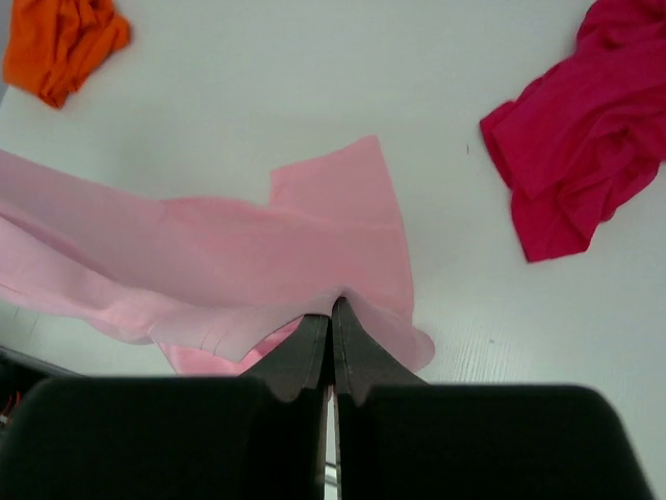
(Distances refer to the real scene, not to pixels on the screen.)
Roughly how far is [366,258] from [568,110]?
28.6cm

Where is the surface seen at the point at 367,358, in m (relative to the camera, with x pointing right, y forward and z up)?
(0.007, 0.087, -0.022)

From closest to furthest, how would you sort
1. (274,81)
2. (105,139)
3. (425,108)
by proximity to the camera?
(425,108) → (274,81) → (105,139)

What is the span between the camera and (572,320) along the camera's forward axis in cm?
45.2

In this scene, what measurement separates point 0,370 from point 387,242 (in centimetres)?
54.9

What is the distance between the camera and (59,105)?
2.226 feet

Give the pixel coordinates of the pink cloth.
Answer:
[251,261]

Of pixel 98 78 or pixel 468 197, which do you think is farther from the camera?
pixel 98 78

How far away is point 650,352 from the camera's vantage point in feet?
1.411

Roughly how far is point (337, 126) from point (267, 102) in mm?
117

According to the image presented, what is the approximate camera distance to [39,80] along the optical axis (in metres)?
0.652

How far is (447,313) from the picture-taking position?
482 mm

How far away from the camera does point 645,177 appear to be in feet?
1.449

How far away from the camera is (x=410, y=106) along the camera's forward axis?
550 mm

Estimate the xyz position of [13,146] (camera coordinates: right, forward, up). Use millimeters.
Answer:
(-550, 688, 186)

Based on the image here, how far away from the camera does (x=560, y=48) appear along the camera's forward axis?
52.6cm

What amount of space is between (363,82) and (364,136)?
0.085m

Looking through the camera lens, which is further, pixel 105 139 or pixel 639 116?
pixel 105 139
